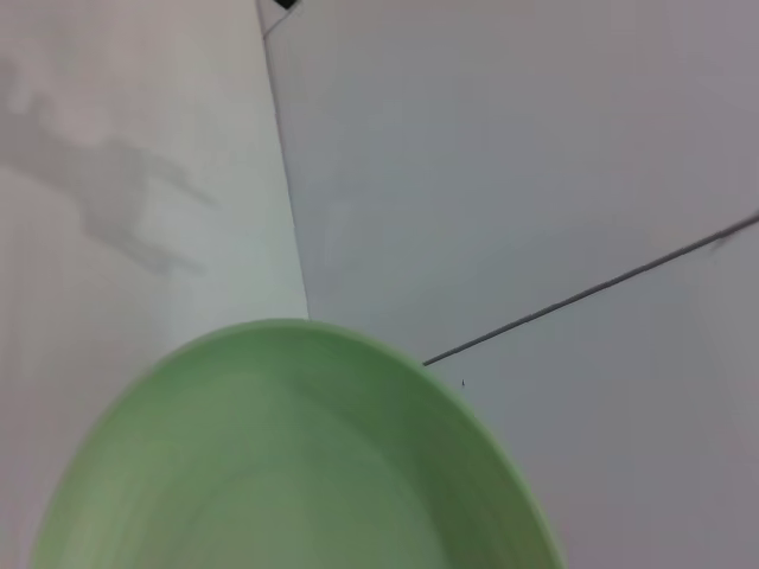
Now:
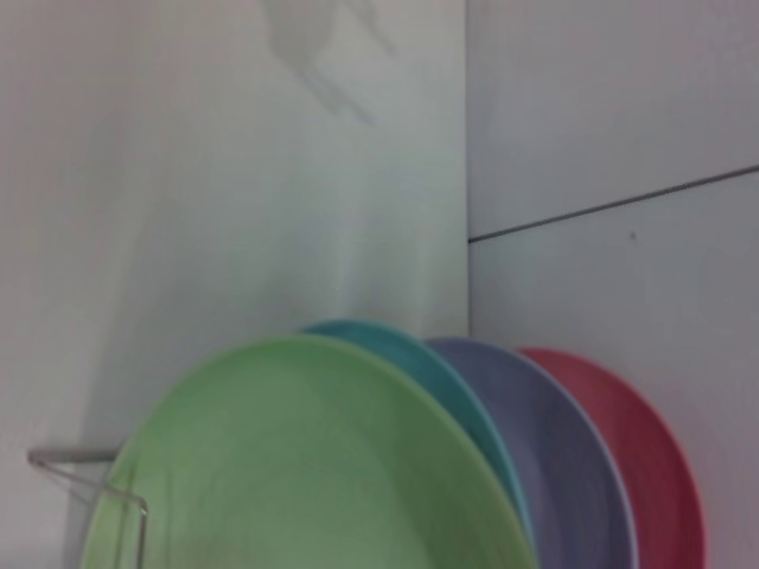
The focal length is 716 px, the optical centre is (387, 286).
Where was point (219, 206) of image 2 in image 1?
[36, 446]
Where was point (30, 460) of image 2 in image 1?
out of view
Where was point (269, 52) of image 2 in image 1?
[78, 279]
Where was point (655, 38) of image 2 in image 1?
[441, 204]
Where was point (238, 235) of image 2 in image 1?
[60, 469]
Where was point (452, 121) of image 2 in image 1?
[285, 297]
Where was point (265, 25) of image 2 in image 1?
[70, 255]
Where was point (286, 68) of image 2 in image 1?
[98, 290]
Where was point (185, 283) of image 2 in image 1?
[4, 536]
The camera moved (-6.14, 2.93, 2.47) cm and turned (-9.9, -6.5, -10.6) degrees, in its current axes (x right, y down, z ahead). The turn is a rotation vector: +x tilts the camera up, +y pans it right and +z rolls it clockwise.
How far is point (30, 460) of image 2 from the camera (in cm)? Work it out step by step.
Match in image 1: out of view, so can't triangulate
Depth by eye ~ 32.0 cm
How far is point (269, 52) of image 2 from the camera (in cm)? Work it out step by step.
Match in image 1: (78, 279)
Lens distortion: small
With the camera's turn undone = (78, 279) rotated by (9.9, 6.5, 10.6) degrees = (182, 108)
Disparity in x = 182 - 269 = -87 px
Pixels from centre = 182 - 387 = -205 px
Depth = (focal length * move right - pixels from centre * move ahead) / disparity = (716 * (-6.14) - (-205) * 2.47) / (-87) = (-4396.24 - (-506.35)) / (-87) = -3889.89 / (-87) = 44.7 cm
